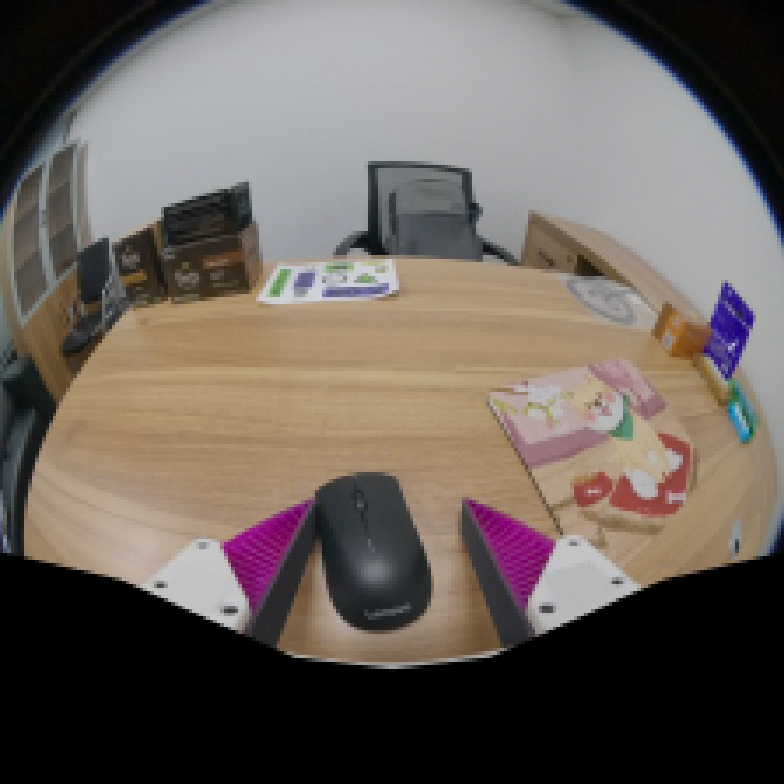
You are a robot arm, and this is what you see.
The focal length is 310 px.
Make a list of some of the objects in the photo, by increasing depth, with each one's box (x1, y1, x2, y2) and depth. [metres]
- cartoon dog mouse pad: [490, 360, 696, 556]; 0.224 m
- brown cardboard box: [161, 220, 262, 304]; 0.374 m
- sticker sheet: [259, 259, 399, 304]; 0.444 m
- black mesh office chair: [332, 161, 518, 266]; 0.941 m
- gray backpack: [385, 178, 483, 262]; 0.951 m

